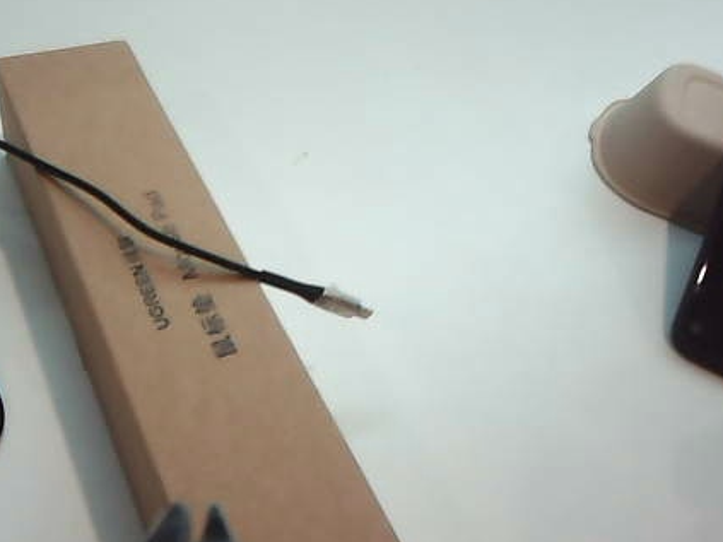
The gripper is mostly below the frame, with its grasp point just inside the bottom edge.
What forward advance puts the fingertips level with the brown cardboard box at pixel column 207, row 358? (Unit: inches) Roughly is fine. Answer in a sentence. -> Ignoring sideways offset, the brown cardboard box at pixel column 207, row 358 is ahead of the fingertips along the tool axis by 6in.
